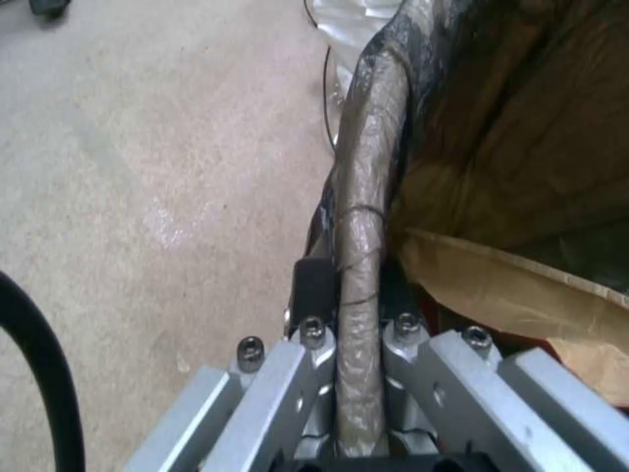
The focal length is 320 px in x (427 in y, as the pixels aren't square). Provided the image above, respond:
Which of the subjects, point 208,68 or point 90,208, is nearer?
point 90,208

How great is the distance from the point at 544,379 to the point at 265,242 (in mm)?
528

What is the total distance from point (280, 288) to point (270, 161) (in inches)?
9.16

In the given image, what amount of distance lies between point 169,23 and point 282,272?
767 millimetres

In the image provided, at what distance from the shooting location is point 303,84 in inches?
31.25

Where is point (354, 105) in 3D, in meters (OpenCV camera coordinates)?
(0.017, -0.041, 0.134)

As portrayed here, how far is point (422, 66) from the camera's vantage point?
141 mm

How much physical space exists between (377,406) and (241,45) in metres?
0.926

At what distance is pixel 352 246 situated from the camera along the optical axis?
0.374 ft

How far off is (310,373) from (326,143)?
63.1cm

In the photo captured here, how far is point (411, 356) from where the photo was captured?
9.4 cm

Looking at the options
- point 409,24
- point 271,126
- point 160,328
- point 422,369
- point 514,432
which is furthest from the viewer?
point 271,126

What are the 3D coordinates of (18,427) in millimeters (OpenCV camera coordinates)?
(-418, 202, 451)

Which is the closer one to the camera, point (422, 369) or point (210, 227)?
point (422, 369)

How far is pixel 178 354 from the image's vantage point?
0.492 m

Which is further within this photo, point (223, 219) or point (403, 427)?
point (223, 219)

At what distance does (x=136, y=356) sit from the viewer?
49.2 centimetres

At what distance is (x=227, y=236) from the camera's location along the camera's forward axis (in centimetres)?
59.5

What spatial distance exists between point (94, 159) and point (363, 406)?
0.798 metres

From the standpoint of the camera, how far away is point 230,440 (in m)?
0.069

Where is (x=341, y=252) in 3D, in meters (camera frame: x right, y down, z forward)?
(0.010, 0.004, 0.117)

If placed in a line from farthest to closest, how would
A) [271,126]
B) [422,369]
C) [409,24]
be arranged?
[271,126] > [409,24] > [422,369]

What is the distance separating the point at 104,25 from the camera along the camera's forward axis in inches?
37.89
